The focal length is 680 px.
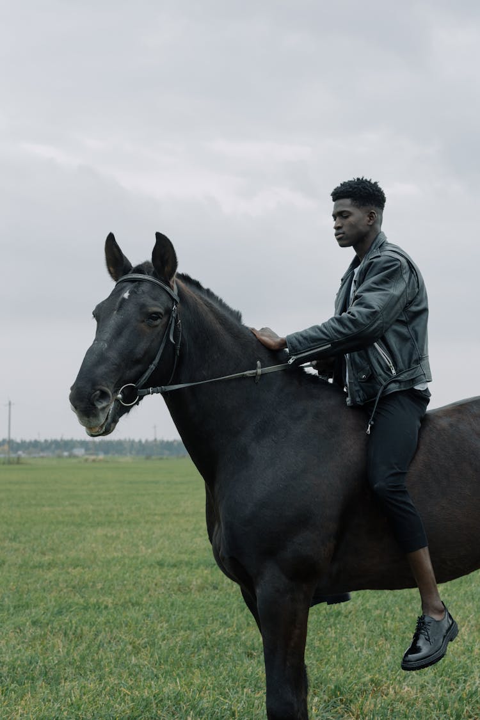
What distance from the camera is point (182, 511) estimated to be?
2433 cm

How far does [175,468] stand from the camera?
252 feet

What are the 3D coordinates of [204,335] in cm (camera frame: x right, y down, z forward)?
(-24, -17, 459)

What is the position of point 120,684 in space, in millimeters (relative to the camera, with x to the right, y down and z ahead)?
(-1076, 2925, 6152)

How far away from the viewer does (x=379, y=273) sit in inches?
177

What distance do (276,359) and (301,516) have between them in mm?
1143

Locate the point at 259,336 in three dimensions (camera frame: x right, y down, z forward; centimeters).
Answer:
(14, -17, 477)

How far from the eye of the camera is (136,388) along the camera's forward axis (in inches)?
167

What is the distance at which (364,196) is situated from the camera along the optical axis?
4.77 metres

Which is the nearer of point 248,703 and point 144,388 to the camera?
point 144,388

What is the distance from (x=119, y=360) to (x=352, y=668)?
427 centimetres

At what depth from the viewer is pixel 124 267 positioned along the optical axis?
4547 mm

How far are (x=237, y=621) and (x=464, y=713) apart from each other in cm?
361

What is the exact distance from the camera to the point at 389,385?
4488 mm

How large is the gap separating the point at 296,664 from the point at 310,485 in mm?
1041

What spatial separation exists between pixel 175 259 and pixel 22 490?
117 feet

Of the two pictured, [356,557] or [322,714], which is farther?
[322,714]

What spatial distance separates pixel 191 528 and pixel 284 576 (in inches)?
619

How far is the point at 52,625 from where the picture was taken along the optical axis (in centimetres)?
847

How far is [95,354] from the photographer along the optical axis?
13.2ft

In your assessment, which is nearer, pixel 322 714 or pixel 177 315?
pixel 177 315
